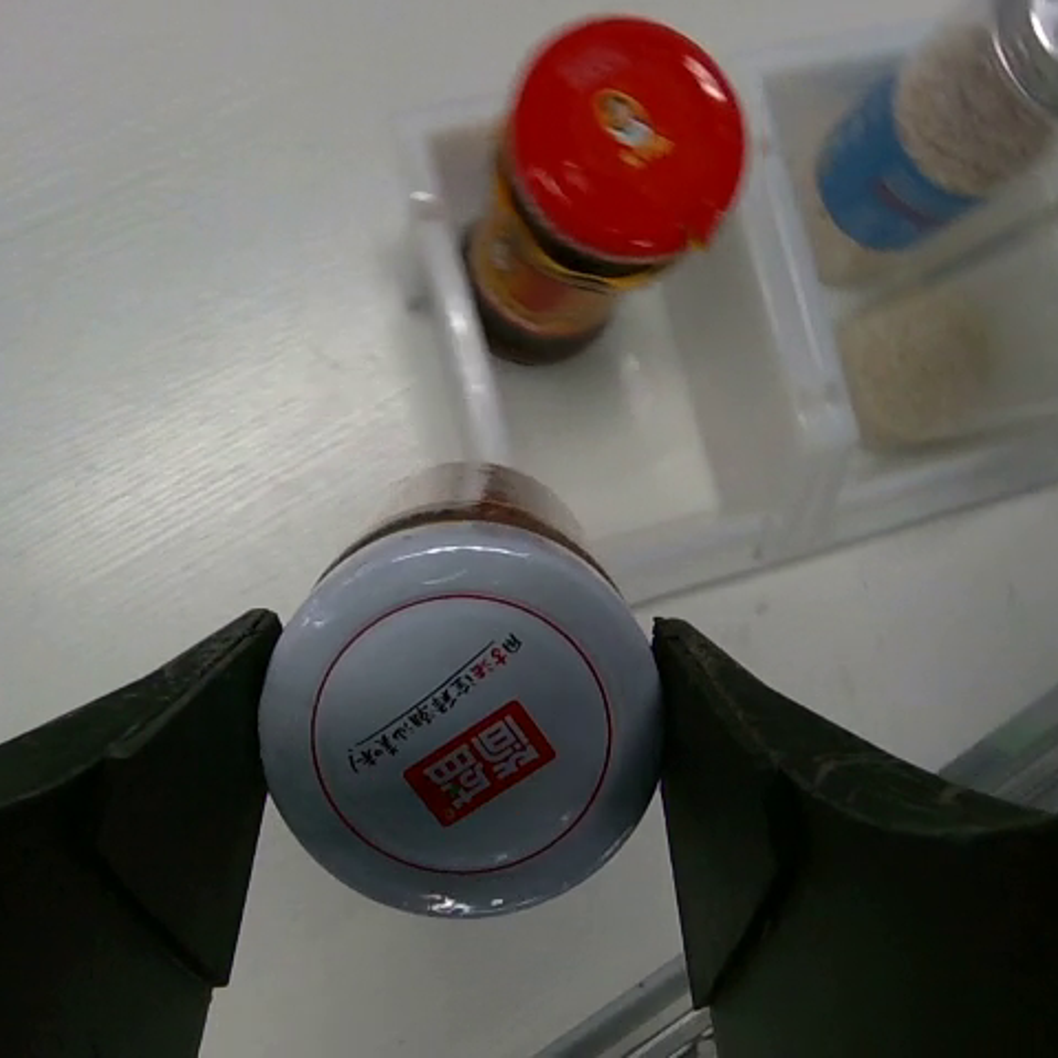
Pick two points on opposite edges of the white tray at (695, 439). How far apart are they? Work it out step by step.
Physical size ≈ 18.2 cm
Edges: (732, 64), (867, 534)
Size in the image = √((867 − 732)² + (534 − 64)²) = 489 px
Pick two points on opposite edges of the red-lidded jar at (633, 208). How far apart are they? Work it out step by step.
Physical size ≈ 6.0 cm
Edges: (496, 162), (711, 234)
Size in the image = √((711 − 496)² + (234 − 162)²) = 227 px
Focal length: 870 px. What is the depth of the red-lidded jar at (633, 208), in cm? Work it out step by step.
Depth = focal length × physical size / size in the image = 870 × 6.0 / 227 = 23.0 cm
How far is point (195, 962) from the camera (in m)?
0.103
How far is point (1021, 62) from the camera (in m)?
0.238
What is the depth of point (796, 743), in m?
0.089
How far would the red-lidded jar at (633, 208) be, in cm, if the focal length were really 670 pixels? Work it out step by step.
Depth = focal length × physical size / size in the image = 670 × 6.0 / 227 = 17.7 cm
